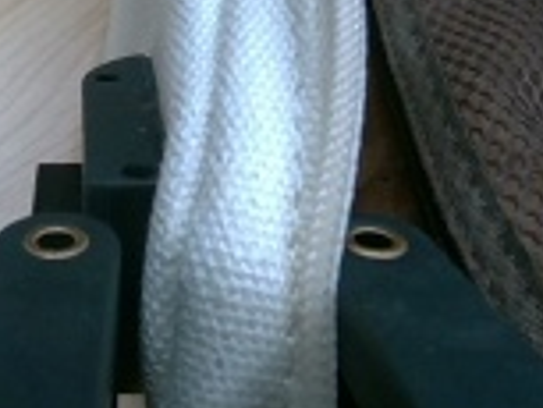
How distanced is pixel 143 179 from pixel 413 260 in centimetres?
2.9

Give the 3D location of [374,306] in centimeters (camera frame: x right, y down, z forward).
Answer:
(0.9, 0.9, 7.4)

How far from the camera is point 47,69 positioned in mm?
217

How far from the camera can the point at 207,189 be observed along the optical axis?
0.084 metres

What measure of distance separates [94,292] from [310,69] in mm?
37

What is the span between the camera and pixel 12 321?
0.065 m

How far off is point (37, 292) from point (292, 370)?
0.086ft

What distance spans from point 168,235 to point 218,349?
1.3 centimetres

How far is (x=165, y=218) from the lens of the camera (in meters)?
0.083

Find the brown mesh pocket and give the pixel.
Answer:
[534,157]

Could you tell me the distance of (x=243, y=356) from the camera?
0.259 ft

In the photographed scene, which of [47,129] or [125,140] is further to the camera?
[47,129]

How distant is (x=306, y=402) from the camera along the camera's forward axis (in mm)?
78

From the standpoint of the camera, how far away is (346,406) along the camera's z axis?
0.076 metres

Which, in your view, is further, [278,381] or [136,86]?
[136,86]

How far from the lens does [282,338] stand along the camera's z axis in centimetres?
7.9

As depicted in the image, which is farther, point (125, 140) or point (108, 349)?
point (125, 140)

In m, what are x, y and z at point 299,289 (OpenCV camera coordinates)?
(0.002, 0.008, 0.080)
